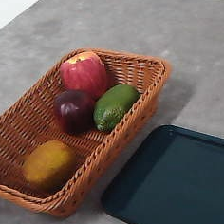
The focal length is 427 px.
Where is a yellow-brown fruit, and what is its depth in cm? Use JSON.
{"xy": [50, 163], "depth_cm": 54.0}
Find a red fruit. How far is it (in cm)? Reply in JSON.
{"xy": [85, 72], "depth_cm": 62.4}
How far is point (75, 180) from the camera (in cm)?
49.7
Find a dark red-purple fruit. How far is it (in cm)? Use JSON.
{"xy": [72, 107], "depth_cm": 59.2}
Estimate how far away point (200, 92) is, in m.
0.650
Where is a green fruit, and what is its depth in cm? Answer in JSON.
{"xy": [117, 105], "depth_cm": 58.0}
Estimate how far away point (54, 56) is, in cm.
82.4
